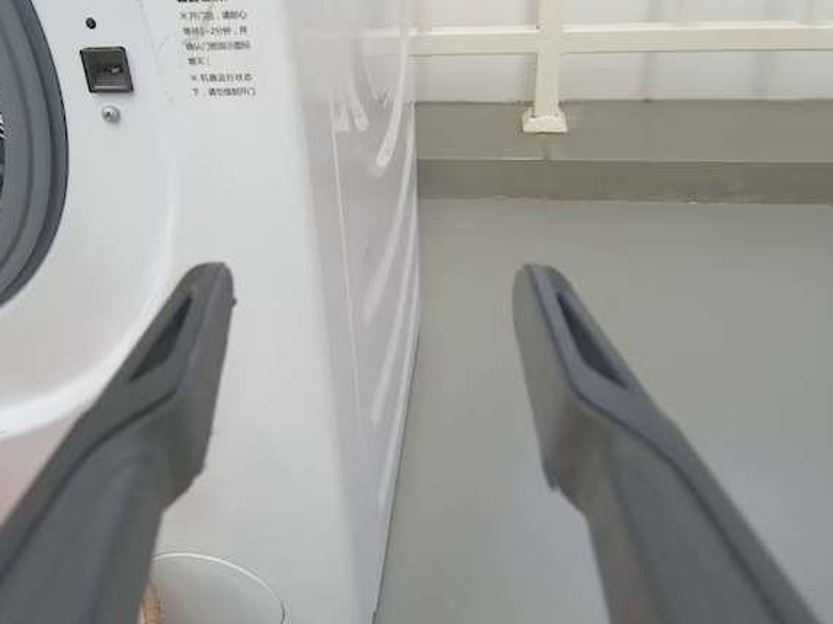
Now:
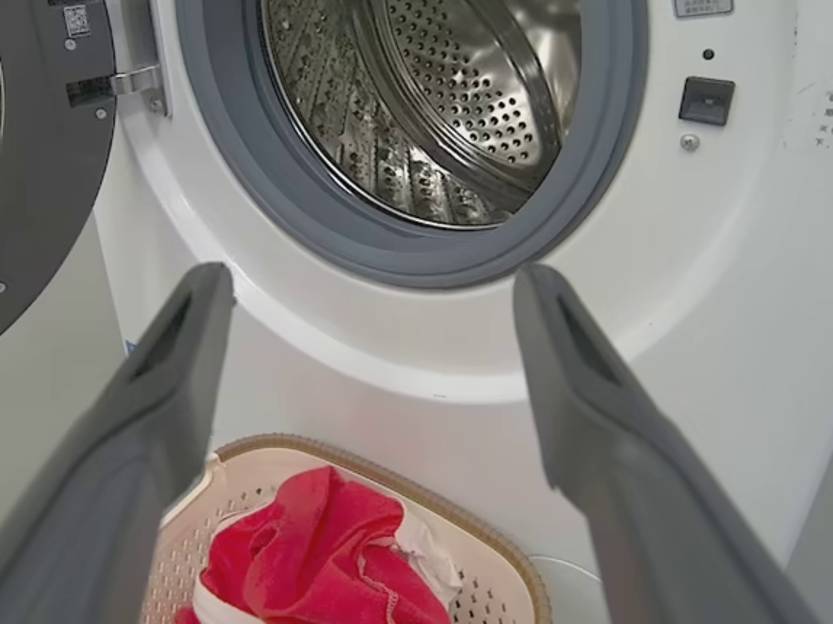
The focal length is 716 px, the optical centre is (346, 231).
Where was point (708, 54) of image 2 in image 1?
[90, 23]
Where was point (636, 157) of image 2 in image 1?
[75, 139]
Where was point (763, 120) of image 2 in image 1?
[154, 79]
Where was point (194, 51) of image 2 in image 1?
out of view
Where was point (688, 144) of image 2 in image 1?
[110, 116]
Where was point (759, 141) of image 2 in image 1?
[159, 101]
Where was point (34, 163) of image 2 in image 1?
out of view
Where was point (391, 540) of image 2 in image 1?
out of view
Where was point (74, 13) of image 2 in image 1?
out of view
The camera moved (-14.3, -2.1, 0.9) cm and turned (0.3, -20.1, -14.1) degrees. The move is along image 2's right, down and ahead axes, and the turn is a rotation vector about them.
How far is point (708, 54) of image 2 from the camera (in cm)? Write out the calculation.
Match in image 1: (90, 23)
Lens distortion: small
Corrected for the turn = (90, 23) rotated by (-0.3, 20.1, 14.1) degrees = (403, 13)
Disparity in x = 403 - 708 = -305 px
Pixels from centre = 403 - 346 = 57 px
Depth = (focal length * move right - pixels from centre * move ahead) / disparity = (716 * (-14.3) - 57 * 0.9) / (-305) = (-10238.8 - 51.3) / (-305) = -10290.1 / (-305) = 33.7 cm
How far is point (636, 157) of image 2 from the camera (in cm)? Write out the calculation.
Match in image 1: (75, 139)
Lens distortion: small
Corrected for the turn = (75, 139) rotated by (-0.3, 20.1, 14.1) degrees = (364, 119)
Disparity in x = 364 - 636 = -272 px
Pixels from centre = 364 - 346 = 18 px
Depth = (focal length * move right - pixels from centre * move ahead) / disparity = (716 * (-14.3) - 18 * 0.9) / (-272) = (-10238.8 - 16.2) / (-272) = -10255 / (-272) = 37.7 cm
